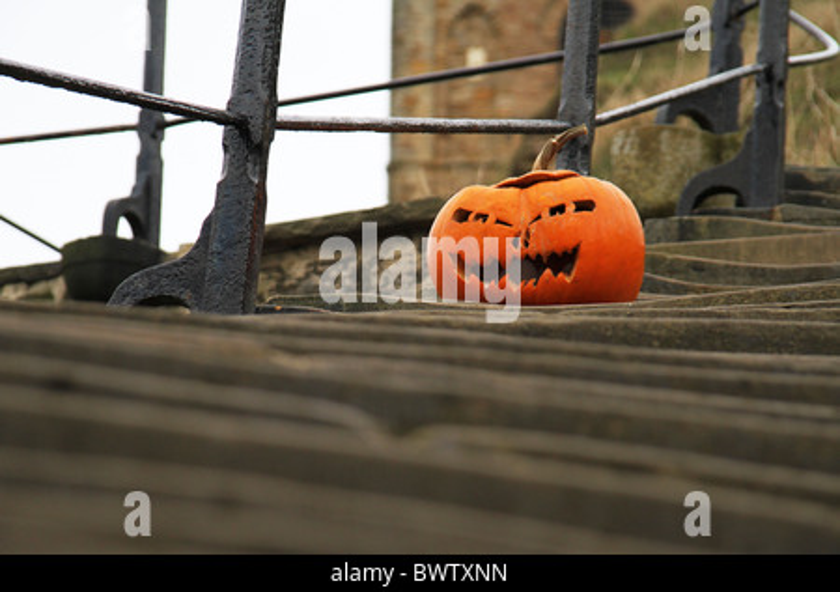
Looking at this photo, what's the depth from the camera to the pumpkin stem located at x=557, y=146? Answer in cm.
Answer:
186.7
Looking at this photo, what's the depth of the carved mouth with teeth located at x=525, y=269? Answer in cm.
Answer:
173.3
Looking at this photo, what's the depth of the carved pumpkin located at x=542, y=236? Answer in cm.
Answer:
170.9
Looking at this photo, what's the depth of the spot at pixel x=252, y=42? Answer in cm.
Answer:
155.5
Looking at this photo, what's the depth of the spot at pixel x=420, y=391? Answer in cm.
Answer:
97.0
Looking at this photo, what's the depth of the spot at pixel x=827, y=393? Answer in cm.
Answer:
104.5
